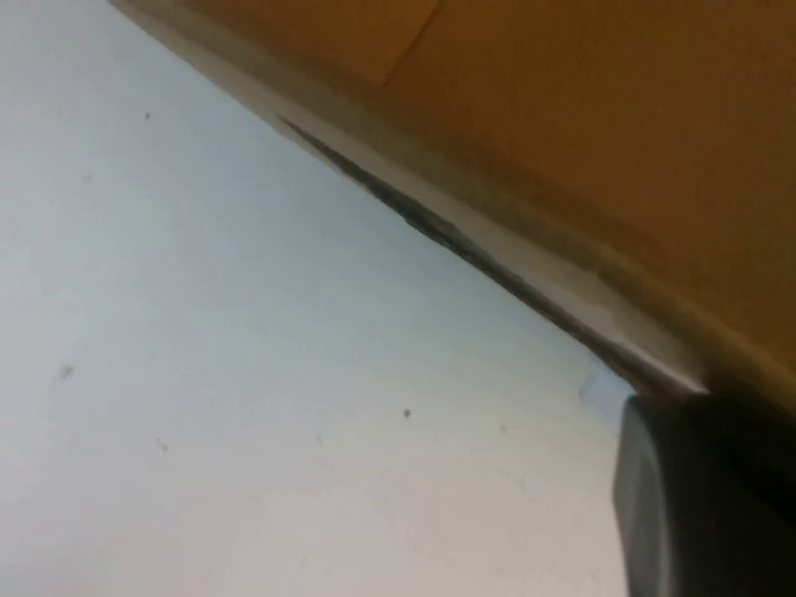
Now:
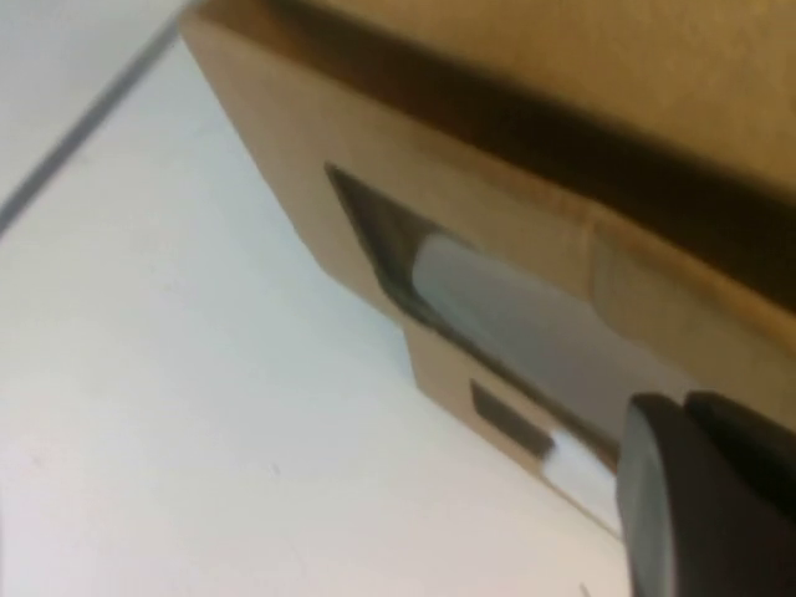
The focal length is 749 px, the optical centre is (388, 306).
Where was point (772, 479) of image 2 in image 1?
on the gripper
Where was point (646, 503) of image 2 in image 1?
on the gripper
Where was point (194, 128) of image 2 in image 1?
out of view
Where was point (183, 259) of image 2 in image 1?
out of view
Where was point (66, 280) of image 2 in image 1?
out of view
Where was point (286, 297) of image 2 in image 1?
out of view
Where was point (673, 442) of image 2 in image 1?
on the gripper
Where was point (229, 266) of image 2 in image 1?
out of view
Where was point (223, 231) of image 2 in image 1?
out of view
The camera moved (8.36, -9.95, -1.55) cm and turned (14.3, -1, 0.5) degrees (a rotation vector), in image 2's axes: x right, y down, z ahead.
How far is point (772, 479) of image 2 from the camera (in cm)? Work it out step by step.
Match in image 1: it moves with the camera, so can't triangulate
Depth ≈ 8.4 cm
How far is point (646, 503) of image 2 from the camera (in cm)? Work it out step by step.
Match in image 1: it moves with the camera, so can't triangulate
Depth ≈ 10.3 cm
